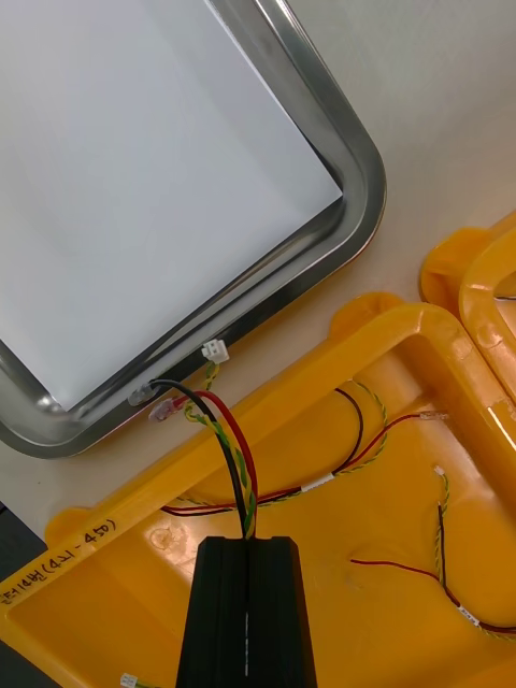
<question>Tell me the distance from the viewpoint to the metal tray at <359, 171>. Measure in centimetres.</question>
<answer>20.0</answer>
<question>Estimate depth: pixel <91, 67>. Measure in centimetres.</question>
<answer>21.2</answer>
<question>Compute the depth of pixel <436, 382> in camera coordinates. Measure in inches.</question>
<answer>9.1</answer>
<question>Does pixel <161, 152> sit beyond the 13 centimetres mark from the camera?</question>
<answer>yes</answer>
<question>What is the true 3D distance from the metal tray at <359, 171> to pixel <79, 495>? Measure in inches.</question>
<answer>10.7</answer>
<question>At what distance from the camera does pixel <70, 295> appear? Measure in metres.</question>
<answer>0.247</answer>
